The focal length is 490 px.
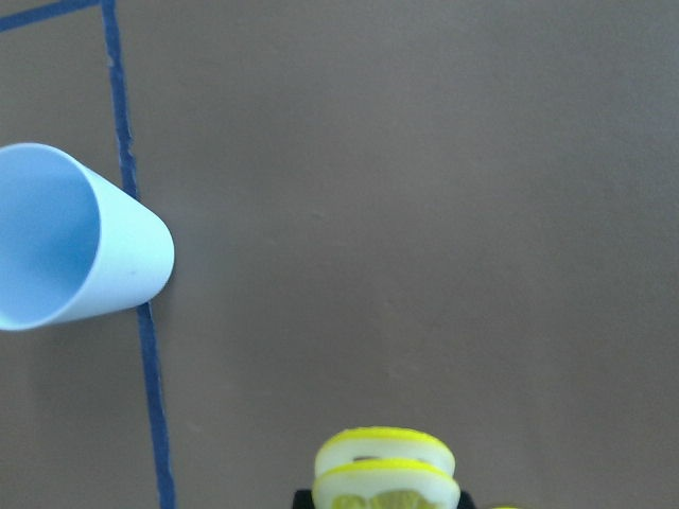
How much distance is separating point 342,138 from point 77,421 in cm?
21.7

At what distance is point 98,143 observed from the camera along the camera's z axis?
29.5cm

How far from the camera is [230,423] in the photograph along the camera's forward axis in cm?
26.4

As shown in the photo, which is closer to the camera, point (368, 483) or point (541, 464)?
point (368, 483)

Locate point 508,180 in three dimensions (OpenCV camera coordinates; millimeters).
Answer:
(89, -38, 260)

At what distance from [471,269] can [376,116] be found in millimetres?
100

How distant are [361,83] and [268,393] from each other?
0.179 meters

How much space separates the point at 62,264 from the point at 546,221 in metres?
0.257

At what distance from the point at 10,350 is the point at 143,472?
10.8 cm

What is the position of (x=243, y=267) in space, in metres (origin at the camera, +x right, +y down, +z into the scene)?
(-0.054, 0.008, 0.274)

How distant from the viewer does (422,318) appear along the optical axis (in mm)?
258

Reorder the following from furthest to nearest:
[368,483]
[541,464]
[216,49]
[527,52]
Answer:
[216,49], [527,52], [541,464], [368,483]

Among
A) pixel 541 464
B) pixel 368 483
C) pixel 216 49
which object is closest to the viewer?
pixel 368 483

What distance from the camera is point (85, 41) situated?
304 mm

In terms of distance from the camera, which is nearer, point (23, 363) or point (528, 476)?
point (528, 476)

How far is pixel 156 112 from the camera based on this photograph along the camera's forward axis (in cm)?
29.2

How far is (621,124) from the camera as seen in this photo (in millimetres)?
256

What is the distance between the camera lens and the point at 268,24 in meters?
0.289

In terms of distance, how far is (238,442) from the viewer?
0.262 metres

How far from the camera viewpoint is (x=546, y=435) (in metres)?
0.243

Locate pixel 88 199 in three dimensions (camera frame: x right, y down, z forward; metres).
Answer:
(-0.128, -0.027, 0.249)

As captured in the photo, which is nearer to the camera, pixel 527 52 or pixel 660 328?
pixel 660 328

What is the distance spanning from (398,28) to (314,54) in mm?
50
